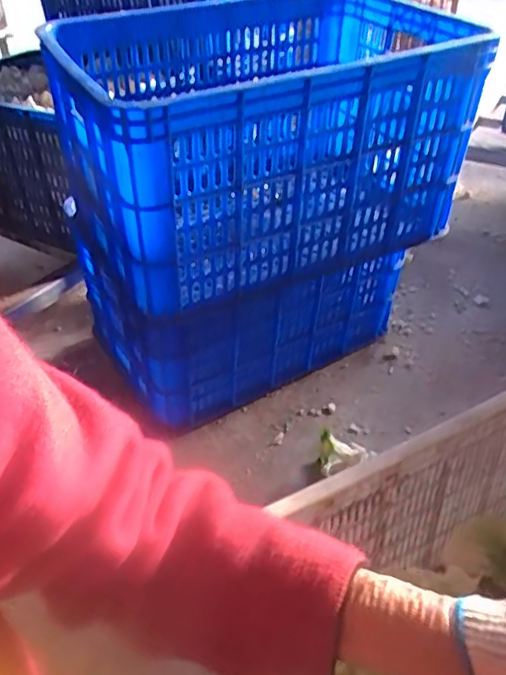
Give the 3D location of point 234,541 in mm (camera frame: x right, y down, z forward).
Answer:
(-11, 113, 331)

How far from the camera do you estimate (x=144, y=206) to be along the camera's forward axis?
63.0 cm

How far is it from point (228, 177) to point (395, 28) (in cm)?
54.7

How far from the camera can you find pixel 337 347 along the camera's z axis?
3.630ft

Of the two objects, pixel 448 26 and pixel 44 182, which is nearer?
pixel 448 26

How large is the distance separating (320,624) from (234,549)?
5.8 cm

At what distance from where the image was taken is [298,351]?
41.12 inches

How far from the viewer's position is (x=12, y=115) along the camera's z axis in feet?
3.463

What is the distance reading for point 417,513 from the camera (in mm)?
667

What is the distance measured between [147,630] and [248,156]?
19.47 inches

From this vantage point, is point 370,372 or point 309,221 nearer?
point 309,221

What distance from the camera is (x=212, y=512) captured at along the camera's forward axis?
0.350 m

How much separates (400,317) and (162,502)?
0.928 meters

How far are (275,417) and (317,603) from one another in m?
0.693

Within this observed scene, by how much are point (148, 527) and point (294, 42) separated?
92.3cm

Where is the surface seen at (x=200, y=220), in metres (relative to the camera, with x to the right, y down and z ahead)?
(-0.061, -0.135, 0.684)

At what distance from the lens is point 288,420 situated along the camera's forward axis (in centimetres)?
98.9

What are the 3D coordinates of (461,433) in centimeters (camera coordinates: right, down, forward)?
(21.0, 9.7, 61.2)

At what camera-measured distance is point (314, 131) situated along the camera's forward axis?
2.240 feet

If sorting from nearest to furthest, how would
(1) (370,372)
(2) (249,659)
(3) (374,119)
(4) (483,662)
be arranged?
(4) (483,662)
(2) (249,659)
(3) (374,119)
(1) (370,372)

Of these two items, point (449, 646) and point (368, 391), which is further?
point (368, 391)

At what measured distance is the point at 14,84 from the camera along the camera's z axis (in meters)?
1.229

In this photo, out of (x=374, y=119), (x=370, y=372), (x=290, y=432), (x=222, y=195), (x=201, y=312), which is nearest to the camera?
(x=222, y=195)
